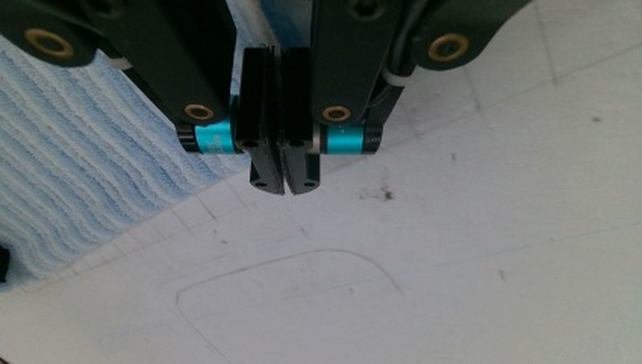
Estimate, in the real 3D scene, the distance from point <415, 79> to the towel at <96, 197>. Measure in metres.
roughly 0.166 metres

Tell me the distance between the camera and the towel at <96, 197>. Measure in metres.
roughly 0.170 metres

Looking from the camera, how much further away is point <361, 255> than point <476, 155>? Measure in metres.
roughly 0.037 metres

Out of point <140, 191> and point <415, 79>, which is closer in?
point <415, 79>

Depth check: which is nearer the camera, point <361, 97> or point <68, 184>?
point <361, 97>

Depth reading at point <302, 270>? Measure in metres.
roughly 0.160 metres

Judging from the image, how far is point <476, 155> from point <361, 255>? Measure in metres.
roughly 0.065 metres

